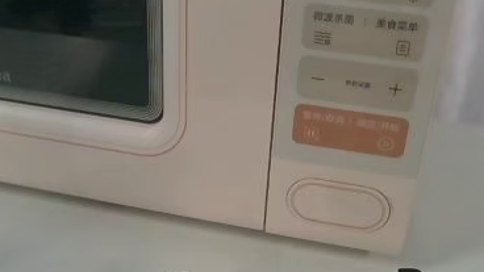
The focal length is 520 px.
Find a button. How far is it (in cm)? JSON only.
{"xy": [339, 204], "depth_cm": 29.1}
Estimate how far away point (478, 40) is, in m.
0.57
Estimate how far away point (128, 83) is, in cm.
29.3
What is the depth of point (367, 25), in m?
0.25
